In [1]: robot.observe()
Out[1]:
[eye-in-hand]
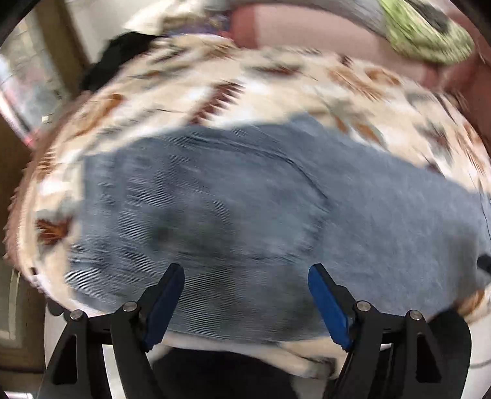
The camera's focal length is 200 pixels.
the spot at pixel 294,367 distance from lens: 12.5 centimeters
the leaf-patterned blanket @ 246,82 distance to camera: 33.2 centimeters
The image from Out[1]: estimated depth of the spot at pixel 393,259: 14.2 centimeters
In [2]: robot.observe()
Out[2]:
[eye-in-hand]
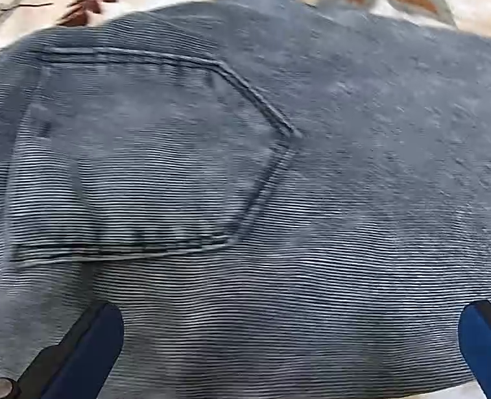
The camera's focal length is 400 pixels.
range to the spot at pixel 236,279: 15.5 centimeters
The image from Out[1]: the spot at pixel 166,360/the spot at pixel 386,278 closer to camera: The spot at pixel 166,360
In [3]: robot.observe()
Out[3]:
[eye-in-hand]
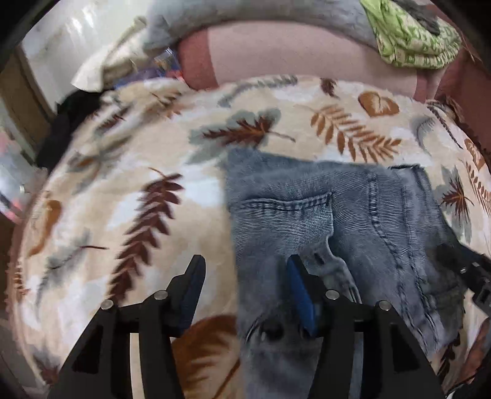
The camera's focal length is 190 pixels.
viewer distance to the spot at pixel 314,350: 8.1 centimeters
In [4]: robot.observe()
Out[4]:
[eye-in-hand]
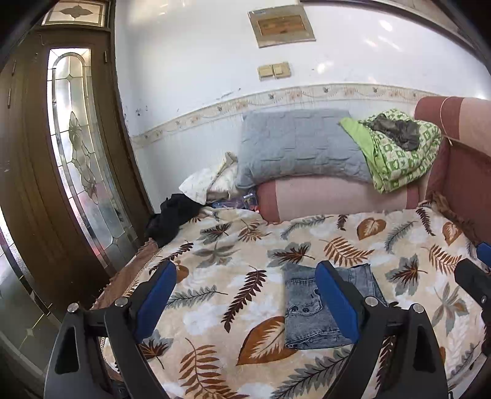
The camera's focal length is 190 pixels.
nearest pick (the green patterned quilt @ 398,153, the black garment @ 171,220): The green patterned quilt
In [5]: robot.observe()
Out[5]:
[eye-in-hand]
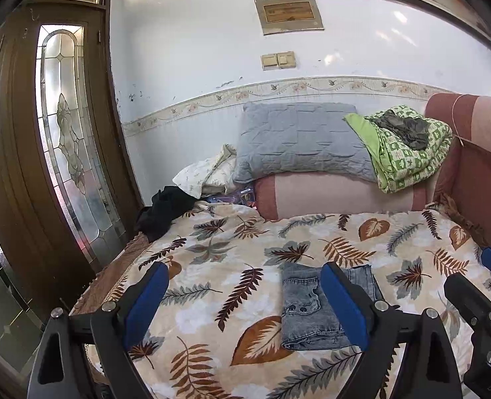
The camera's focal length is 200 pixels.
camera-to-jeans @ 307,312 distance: 34.7 centimeters
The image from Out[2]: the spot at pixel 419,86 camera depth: 18.8 centimeters
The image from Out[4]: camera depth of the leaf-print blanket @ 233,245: 67.5 centimeters
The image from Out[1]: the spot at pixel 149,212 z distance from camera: 15.1 centimeters
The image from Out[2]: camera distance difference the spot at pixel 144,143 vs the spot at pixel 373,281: 2.5 centimeters
